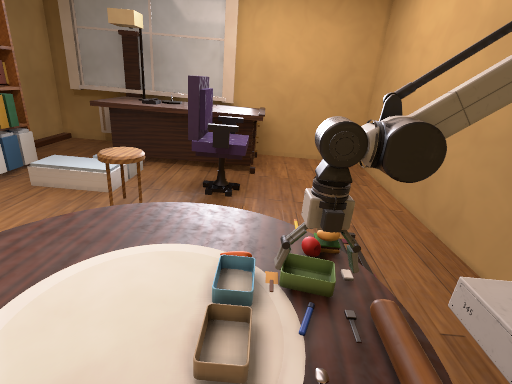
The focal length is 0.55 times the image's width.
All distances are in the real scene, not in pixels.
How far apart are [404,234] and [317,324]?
2312 millimetres

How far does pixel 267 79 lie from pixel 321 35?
0.978 metres

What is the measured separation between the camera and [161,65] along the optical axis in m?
4.268

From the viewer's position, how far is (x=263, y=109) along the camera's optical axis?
411.5 centimetres

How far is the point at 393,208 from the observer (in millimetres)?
3122

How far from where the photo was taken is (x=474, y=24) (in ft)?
7.711

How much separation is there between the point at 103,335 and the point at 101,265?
22.5cm

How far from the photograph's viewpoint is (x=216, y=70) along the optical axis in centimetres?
426.6

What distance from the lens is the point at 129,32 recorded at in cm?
406.0

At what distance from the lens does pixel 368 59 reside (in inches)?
168.33

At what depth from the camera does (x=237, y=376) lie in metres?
0.461

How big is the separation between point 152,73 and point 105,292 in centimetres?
435.6

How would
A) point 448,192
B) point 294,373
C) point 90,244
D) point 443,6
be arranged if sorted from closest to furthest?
point 294,373 < point 90,244 < point 448,192 < point 443,6

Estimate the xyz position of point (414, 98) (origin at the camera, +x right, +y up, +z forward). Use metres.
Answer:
(1.756, 1.036, 3.190)

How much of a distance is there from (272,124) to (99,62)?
2.753 m

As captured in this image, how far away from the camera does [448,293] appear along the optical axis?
73.25 inches

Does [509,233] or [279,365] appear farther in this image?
[509,233]

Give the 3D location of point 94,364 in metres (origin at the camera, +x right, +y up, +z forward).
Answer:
(-0.267, -0.286, 0.477)

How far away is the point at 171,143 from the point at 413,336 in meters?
3.677

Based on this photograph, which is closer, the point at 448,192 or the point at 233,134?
the point at 448,192

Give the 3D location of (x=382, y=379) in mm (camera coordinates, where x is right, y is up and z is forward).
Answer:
(220, -326, 500)

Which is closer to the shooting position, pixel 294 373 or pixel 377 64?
pixel 294 373

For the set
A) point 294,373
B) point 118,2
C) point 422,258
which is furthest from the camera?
point 118,2
